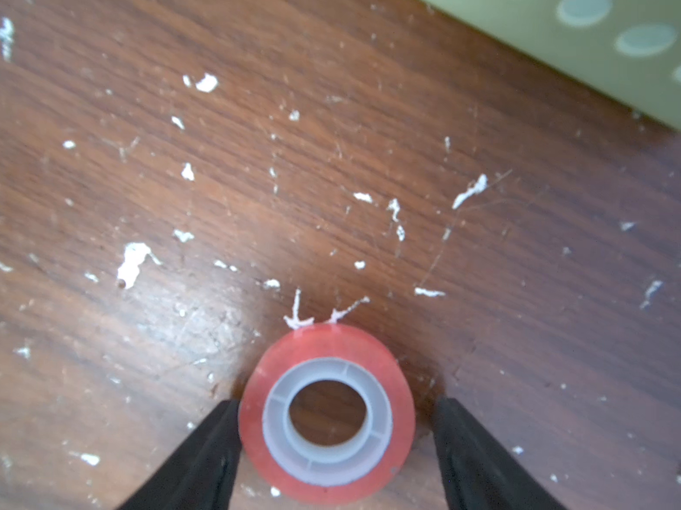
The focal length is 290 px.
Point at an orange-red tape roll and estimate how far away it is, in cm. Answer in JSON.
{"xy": [331, 350], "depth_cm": 8.7}
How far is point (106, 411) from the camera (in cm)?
9.6
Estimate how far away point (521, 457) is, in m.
0.10
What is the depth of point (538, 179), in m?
0.09
